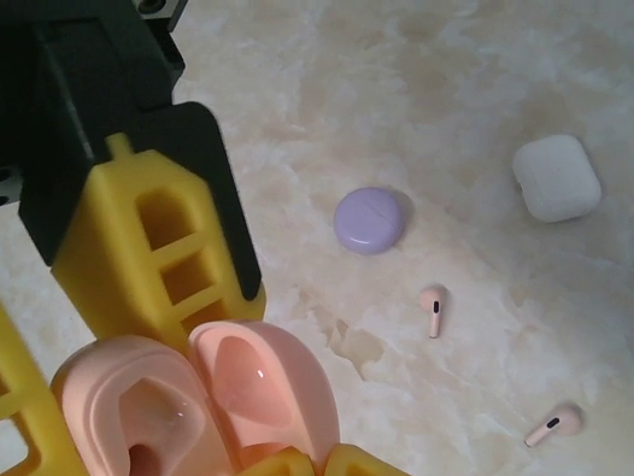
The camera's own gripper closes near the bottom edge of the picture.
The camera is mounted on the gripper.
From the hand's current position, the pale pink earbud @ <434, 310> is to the right.
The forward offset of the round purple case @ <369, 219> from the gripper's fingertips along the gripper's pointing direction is 249mm.
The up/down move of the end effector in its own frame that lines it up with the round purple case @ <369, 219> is 24mm down.
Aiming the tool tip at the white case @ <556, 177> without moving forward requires 155mm right and 8mm up.
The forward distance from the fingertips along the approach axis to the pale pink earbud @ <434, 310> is 201mm.
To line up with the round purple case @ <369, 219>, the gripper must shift right.
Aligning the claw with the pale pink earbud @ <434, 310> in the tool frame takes 75mm right and 69mm down.
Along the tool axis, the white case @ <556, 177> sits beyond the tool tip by 239mm.
